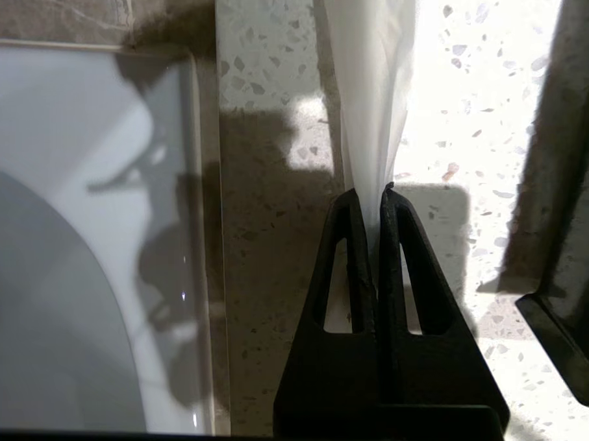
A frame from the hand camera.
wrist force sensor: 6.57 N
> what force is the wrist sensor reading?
the wrist force sensor reads 6.57 N.
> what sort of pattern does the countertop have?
speckled, with scattered stone-like chips
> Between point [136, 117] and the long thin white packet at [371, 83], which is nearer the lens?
the long thin white packet at [371, 83]
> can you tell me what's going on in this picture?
a black gripper is pinching a long, thin, whitish translucent item above a speckled countertop, with a smooth white surface off to the left and a dark object at the right edge.
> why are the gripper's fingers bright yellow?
they aren't yellow, the gripper's fingers are black.
